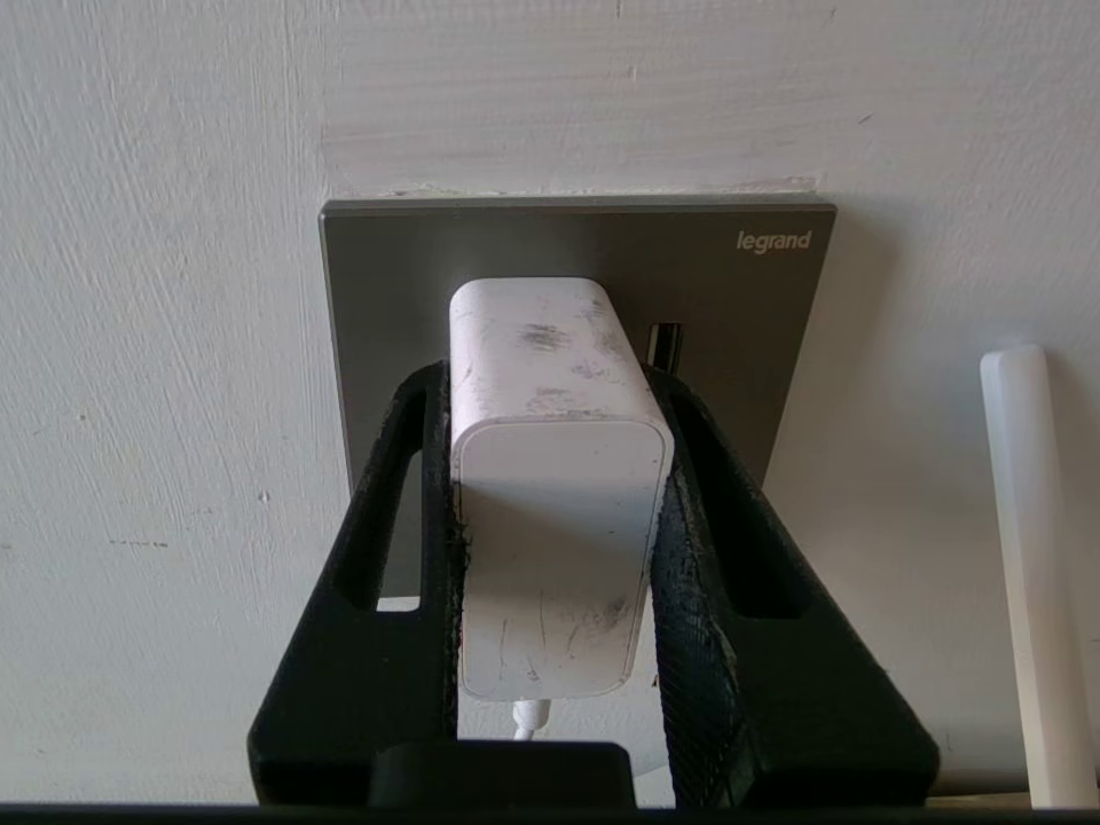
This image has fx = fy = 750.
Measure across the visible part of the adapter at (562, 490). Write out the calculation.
Physical size: about 7.0 cm
Opposite edges: (561, 279), (564, 698)
Apparent size = sqrt((564 - 561)^2 + (698 - 279)^2) = 419 px
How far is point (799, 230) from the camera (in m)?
0.125
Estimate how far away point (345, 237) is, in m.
0.123
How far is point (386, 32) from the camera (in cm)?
11.3
